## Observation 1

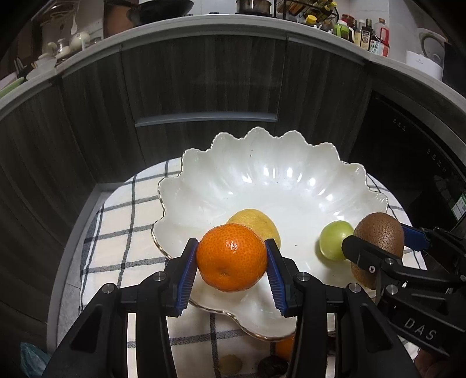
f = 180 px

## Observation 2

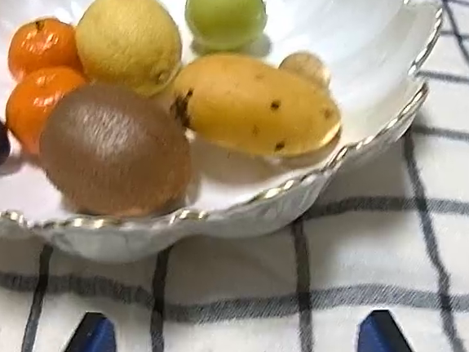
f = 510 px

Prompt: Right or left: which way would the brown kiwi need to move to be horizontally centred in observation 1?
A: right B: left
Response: B

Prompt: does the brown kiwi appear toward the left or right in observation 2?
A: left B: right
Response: A

